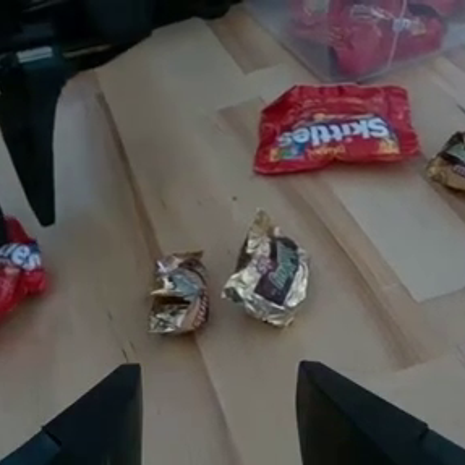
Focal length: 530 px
Q1. If a gradient fades the image to black at its top edge, which of the red candy packet at [331, 123] or the gold-and-dark wrapper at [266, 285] would be dimmed more?
[A] the red candy packet
[B] the gold-and-dark wrapper
A1. A

Q2. After mirroring the image left-to-right, which would appear higher, the red candy packet at [331, 123] or the gold-and-dark wrapper?
[A] the red candy packet
[B] the gold-and-dark wrapper
A2. A

